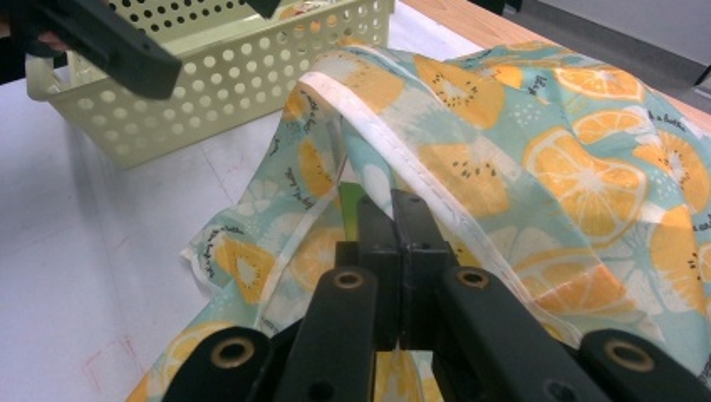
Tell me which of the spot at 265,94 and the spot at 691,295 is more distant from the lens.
The more distant is the spot at 265,94.

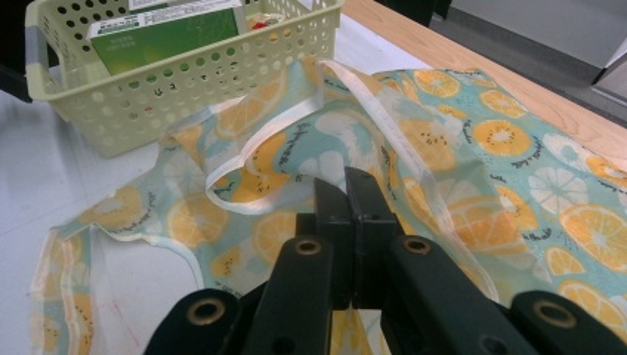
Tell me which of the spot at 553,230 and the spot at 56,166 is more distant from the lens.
The more distant is the spot at 56,166.

